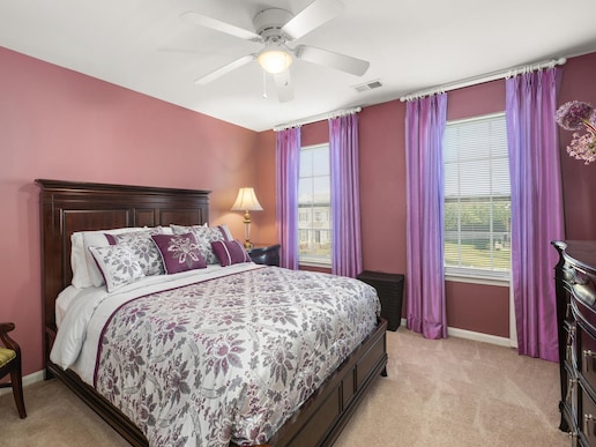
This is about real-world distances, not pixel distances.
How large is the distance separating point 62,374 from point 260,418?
1.96 metres

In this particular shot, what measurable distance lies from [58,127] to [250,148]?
2.60 m

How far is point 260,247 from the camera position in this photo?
4137 millimetres

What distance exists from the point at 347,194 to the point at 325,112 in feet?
3.84

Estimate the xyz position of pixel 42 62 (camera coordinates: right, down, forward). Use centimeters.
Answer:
(-220, -138, 247)

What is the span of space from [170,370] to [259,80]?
2.71 metres

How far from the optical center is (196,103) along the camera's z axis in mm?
3574

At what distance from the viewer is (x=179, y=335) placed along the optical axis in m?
1.46

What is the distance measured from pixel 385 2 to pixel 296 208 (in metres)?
2.80

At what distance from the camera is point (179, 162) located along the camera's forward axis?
3.65 metres

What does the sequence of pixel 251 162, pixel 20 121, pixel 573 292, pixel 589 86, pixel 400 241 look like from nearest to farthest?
pixel 573 292 → pixel 20 121 → pixel 589 86 → pixel 400 241 → pixel 251 162

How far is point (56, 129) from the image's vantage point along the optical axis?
8.37 feet

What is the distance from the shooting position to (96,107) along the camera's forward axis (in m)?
2.83

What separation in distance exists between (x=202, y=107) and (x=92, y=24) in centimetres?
170

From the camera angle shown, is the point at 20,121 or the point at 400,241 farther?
the point at 400,241

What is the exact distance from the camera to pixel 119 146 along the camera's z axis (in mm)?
3023

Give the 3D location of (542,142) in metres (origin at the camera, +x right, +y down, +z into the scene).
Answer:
(2.18, -0.73, 2.89)

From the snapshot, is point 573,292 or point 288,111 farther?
point 288,111

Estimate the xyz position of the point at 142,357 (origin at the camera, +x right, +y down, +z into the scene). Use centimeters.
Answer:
(-82, 70, 152)

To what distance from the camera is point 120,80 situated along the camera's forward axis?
2.90 meters

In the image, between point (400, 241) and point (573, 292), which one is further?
point (400, 241)

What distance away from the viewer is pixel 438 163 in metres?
3.39

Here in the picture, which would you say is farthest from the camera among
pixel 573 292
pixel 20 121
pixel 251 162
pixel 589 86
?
pixel 251 162
